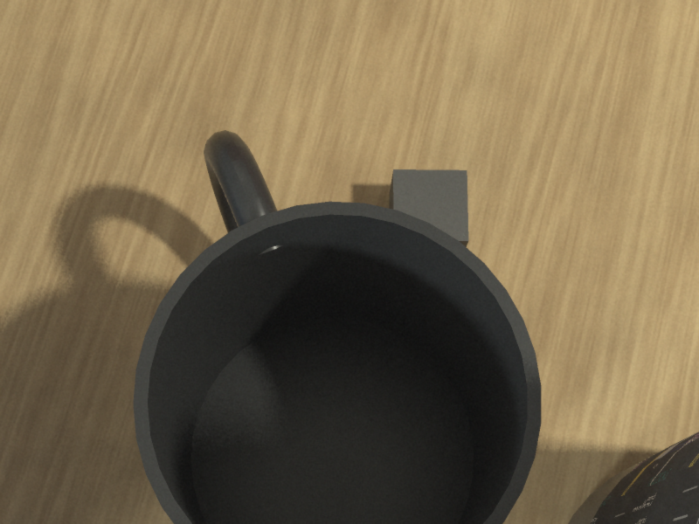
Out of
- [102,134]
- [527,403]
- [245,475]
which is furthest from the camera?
[102,134]

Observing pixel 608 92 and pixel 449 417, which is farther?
pixel 608 92

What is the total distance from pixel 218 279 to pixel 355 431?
0.303 ft

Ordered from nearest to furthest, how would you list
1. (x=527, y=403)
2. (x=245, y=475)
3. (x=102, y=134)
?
(x=527, y=403), (x=245, y=475), (x=102, y=134)

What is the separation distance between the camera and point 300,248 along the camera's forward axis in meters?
0.31

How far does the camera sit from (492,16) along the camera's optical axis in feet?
1.35

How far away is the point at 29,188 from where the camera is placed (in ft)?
1.29

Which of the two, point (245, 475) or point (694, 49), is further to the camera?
point (694, 49)

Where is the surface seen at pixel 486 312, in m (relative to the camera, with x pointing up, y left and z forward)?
(-0.011, -0.031, 0.296)

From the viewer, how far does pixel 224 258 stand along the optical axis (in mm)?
288

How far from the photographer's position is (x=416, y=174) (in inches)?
14.78

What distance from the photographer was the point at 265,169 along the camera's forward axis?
1.303 feet

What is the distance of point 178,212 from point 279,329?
4.8 cm

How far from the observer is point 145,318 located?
1.259ft

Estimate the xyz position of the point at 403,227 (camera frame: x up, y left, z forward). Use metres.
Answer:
(0.008, -0.012, 0.286)

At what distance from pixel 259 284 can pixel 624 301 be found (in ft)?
0.40

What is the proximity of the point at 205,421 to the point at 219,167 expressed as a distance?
9.5 cm

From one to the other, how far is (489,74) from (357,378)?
0.10 metres

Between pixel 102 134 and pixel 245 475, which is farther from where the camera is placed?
pixel 102 134

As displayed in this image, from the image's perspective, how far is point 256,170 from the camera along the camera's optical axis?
30.4 centimetres

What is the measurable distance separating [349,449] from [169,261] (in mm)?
77

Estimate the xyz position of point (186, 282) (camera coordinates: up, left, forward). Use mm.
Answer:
(-4, 35, 281)

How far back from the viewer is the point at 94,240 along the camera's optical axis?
0.39m
